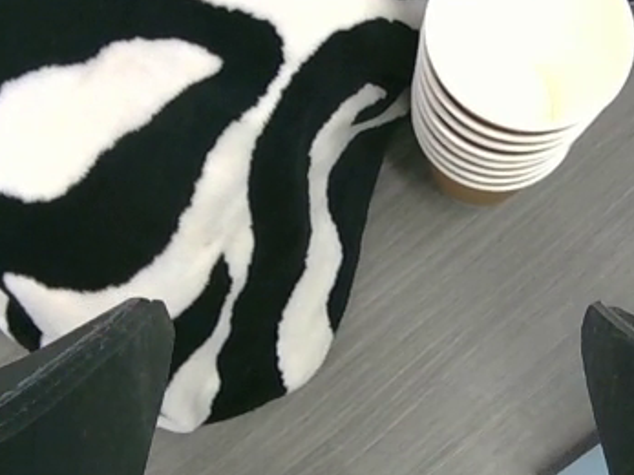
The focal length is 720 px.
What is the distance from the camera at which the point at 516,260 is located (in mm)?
449

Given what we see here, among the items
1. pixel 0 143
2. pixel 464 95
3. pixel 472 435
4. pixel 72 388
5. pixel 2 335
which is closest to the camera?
pixel 72 388

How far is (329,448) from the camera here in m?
0.44

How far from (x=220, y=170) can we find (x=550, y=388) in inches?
9.45

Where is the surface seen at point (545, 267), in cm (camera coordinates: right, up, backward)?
(14.6, -1.9, -44.6)

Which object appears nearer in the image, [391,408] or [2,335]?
[391,408]

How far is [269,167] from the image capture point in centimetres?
36.5

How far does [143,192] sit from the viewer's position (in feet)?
1.15

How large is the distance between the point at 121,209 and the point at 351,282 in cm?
15.2

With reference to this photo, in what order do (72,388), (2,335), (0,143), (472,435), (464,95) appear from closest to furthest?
(72,388)
(464,95)
(0,143)
(472,435)
(2,335)

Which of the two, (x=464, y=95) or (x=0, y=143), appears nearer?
(x=464, y=95)

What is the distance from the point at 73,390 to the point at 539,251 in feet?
1.26

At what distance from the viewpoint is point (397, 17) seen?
351 millimetres

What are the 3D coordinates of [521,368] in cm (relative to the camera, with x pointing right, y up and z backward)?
(12.7, -8.1, -43.5)

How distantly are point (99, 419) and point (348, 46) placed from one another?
0.26 meters

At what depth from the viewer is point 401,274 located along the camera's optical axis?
0.46 m

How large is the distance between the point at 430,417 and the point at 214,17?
0.26 meters

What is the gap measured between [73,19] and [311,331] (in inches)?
8.32

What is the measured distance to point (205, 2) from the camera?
0.33 m

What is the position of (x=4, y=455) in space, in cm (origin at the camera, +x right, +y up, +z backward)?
(-3.7, -2.6, -8.9)

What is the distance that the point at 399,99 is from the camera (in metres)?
0.41

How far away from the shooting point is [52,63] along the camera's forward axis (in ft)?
1.13

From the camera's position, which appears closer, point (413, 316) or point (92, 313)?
point (92, 313)
